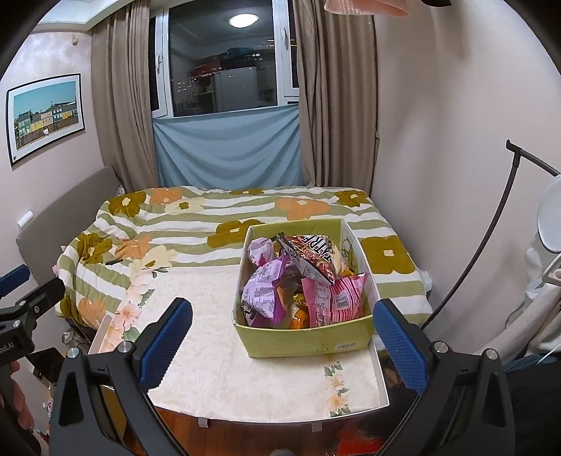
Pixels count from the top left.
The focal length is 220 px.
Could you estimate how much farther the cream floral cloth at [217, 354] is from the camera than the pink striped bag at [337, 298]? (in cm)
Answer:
5.5 centimeters.
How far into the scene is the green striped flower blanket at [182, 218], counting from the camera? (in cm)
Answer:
116.5 centimeters.
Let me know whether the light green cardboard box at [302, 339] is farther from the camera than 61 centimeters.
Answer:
No.
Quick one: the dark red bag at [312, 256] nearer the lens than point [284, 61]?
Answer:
Yes.
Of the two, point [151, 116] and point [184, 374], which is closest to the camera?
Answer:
Point [184, 374].
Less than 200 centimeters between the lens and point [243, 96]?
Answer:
Yes.
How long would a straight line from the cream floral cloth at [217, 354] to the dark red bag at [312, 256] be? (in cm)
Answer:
28.2 centimeters.
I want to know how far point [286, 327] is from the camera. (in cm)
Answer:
38.9 centimeters.
